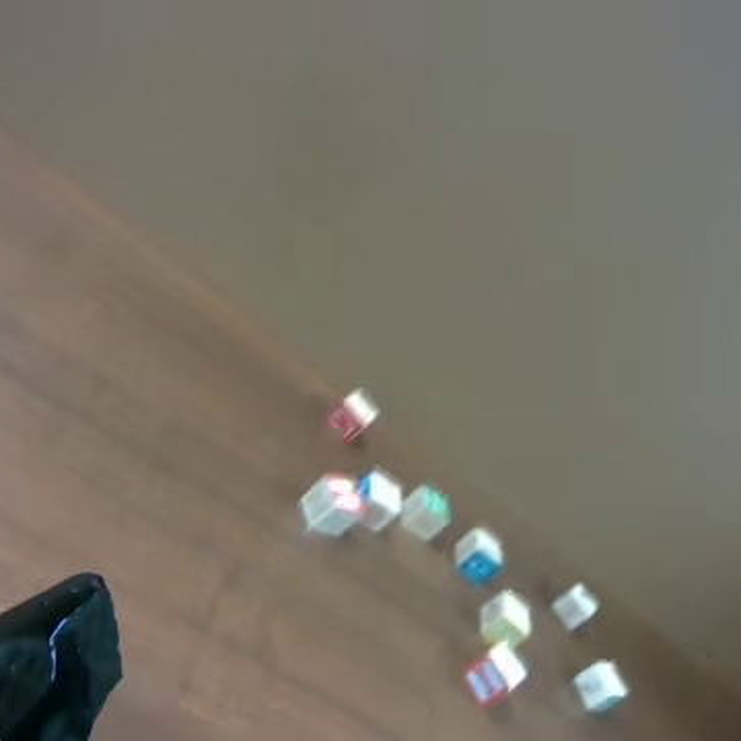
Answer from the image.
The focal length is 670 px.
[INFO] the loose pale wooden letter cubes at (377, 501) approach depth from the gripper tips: 34 centimeters
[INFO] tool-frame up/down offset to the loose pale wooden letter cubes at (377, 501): Down 24 centimeters
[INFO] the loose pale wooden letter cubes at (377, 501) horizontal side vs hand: Left
